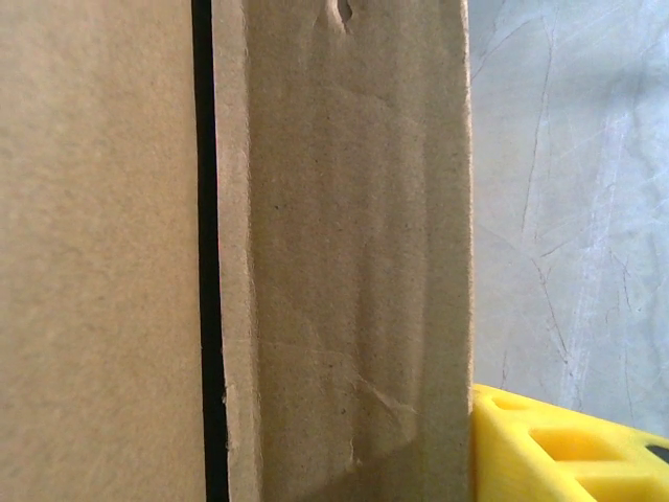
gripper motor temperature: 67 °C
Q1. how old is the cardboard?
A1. Can't tell its age from a photo.

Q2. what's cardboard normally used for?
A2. It's normally used for packing, storing and shipping things.

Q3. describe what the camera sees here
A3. A close-up of brown cardboard with a dark gap running between two pieces, a scratched grey surface on the right, and a yellow part with cutouts in the lower right corner.

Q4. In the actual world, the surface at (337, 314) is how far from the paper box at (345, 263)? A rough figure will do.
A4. 1 cm

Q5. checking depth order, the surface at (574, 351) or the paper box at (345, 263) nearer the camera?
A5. the paper box at (345, 263)

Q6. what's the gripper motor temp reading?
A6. 67 °C

